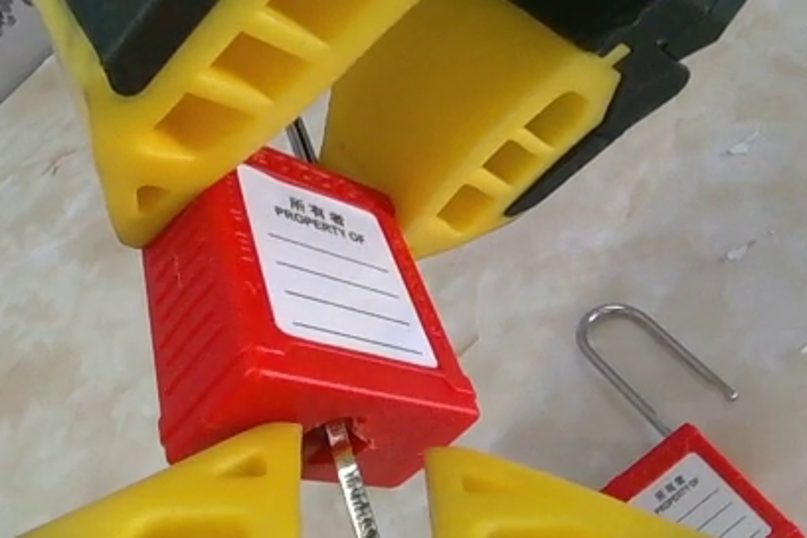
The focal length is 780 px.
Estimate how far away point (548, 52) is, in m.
0.110
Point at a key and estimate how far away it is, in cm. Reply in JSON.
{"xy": [357, 499], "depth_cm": 9.3}
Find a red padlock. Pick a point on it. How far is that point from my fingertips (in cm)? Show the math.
Where the fingertips would meet: pixel (371, 476), depth ≈ 9.4 cm
Red padlock: pixel (299, 345), depth ≈ 9.0 cm
Forward = object depth - fingertip depth = 9.0 - 9.4 = -0.4 cm
Right of the fingertips ≈ -0.8 cm
Down from the fingertips ≈ -1.7 cm
Distance = √(forward² + right² + down²) = √((-0.4)² + (-0.8)² + (-1.7)²) = 1.9 cm
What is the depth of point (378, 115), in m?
0.134
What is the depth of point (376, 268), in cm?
11.4
